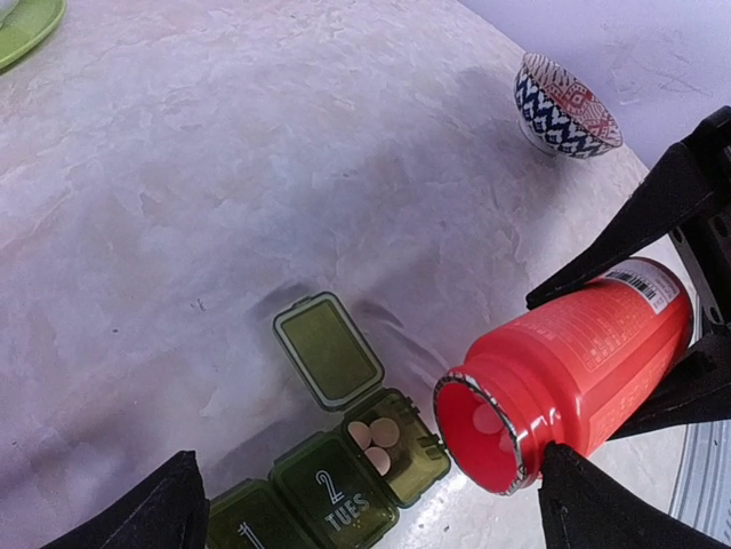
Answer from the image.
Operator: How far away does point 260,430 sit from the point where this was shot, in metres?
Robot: 0.140
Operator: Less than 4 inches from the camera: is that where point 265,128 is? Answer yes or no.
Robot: no
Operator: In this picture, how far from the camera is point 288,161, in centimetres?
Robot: 20.9
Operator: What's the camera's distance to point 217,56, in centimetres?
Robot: 23.4
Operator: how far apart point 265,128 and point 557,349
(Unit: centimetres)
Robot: 19.0
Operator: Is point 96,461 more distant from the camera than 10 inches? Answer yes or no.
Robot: no
